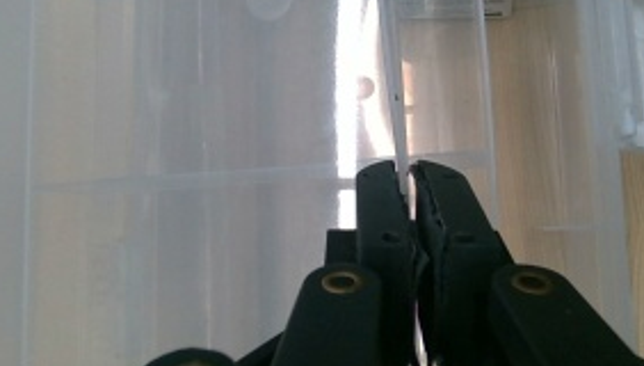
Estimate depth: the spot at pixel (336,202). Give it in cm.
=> approx. 18.5 cm
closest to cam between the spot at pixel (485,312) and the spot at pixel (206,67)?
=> the spot at pixel (485,312)
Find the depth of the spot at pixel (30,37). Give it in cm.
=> approx. 24.6 cm
